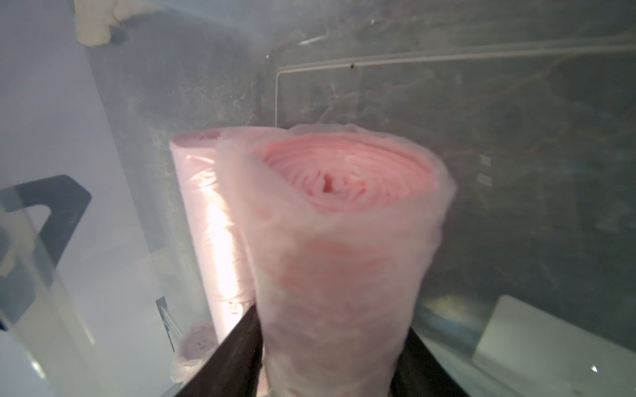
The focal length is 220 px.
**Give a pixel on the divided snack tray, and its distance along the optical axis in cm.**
I can't see the divided snack tray here.

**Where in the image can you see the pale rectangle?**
column 536, row 347

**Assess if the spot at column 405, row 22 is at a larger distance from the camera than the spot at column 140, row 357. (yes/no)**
no

